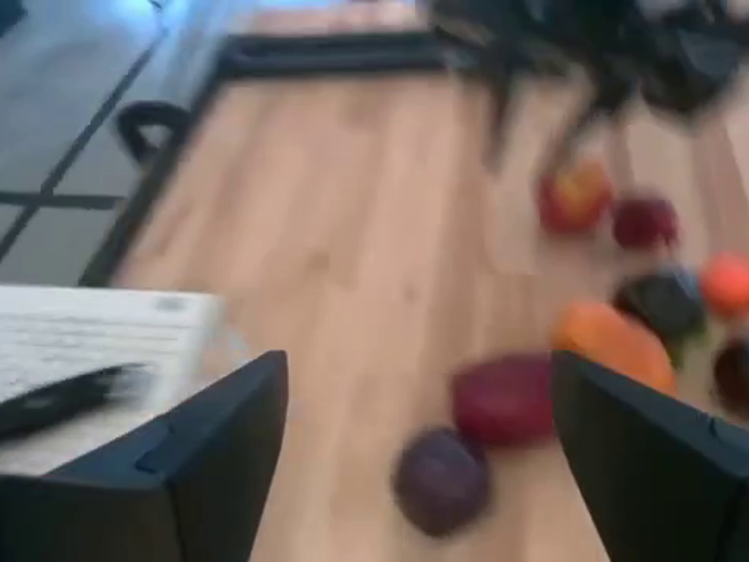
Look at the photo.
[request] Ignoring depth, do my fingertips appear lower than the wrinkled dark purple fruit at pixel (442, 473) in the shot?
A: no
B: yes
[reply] A
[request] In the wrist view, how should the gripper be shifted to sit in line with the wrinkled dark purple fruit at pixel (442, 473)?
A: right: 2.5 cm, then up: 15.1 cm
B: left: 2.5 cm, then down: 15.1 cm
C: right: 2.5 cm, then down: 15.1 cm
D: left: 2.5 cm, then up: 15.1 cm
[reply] C
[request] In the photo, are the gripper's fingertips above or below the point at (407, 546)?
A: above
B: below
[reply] A
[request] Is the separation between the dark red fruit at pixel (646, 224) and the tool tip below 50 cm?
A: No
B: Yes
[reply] B
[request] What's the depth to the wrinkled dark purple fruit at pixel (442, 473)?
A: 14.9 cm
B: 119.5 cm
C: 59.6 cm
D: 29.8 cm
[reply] D
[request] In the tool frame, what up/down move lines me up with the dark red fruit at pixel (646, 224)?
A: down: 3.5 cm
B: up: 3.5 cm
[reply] A
